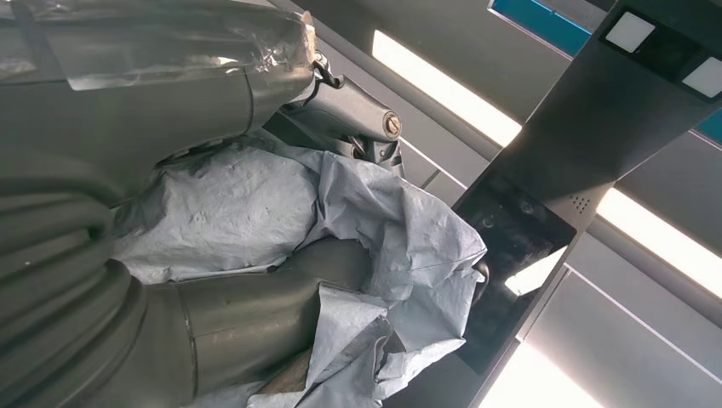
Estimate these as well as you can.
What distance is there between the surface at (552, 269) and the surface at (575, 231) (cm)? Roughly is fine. 6 cm
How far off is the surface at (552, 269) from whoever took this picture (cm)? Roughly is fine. 45 cm
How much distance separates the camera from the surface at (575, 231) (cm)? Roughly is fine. 46 cm
